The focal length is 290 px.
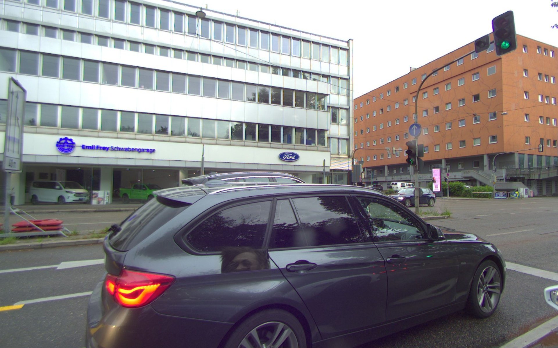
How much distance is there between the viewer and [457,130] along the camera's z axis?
56191 millimetres

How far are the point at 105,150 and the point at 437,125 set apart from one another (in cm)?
6097

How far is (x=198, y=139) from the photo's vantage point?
24.2 metres

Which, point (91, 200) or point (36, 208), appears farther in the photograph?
point (91, 200)

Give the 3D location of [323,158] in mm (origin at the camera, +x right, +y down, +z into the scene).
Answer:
(3653, -1490, 25021)

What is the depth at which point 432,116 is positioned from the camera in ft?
202

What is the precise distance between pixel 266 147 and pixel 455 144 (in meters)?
47.0

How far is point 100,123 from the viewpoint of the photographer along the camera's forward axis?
87.2ft

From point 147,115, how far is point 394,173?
61020mm

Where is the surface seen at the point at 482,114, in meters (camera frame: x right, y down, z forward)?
(36.49, -10.69, 51.98)

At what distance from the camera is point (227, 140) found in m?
25.1

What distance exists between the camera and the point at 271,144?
26681mm

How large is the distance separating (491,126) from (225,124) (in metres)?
48.5

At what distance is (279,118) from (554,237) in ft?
71.6

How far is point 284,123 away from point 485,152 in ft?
144

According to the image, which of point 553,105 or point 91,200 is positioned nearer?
point 91,200

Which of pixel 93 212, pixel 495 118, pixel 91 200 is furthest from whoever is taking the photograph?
pixel 495 118

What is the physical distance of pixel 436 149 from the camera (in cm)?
6057

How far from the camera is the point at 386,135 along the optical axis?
74746 mm

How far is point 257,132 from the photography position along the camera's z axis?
31.4 m

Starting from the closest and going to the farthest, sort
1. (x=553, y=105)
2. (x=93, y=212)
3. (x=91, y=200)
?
(x=93, y=212) → (x=91, y=200) → (x=553, y=105)

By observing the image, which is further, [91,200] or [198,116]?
[198,116]

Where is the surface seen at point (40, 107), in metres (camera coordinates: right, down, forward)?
(-18.32, -5.05, 21.79)
